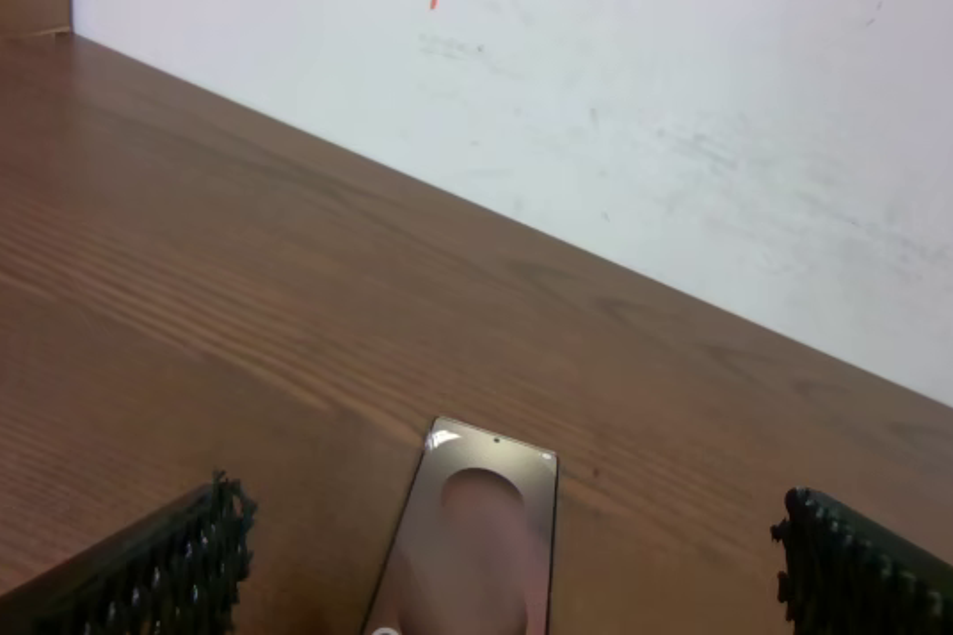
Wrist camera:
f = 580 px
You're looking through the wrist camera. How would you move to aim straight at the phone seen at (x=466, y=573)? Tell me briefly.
0.027 m to the left and 0.148 m down should do it.
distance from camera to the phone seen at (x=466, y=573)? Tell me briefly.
It's roughly 0.261 m from the lens.
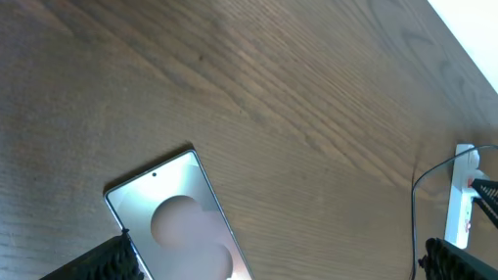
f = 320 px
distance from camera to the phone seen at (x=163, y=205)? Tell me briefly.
It's roughly 0.260 m from the lens.
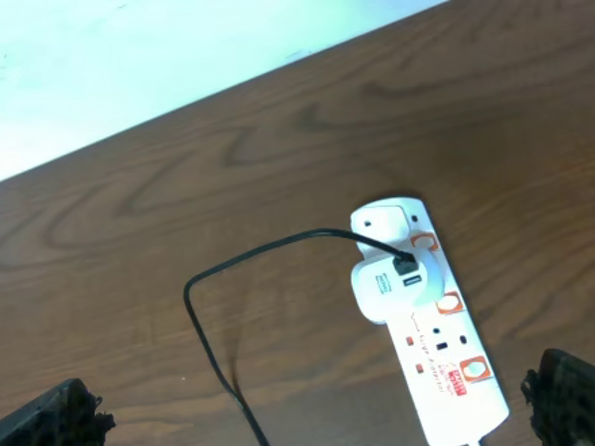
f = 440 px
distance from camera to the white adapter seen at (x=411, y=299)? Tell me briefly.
It's roughly 0.329 m from the lens.
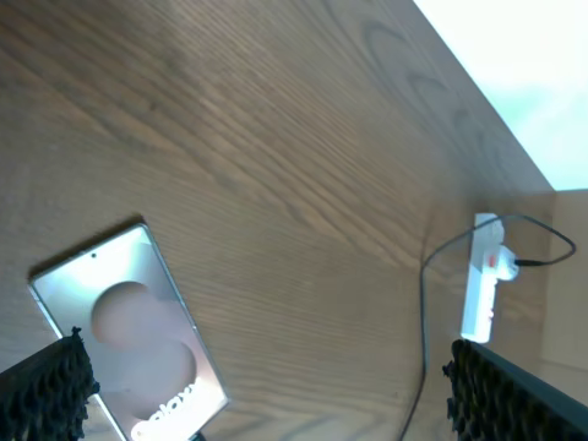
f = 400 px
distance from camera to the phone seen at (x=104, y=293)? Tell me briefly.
It's roughly 0.254 m from the lens.
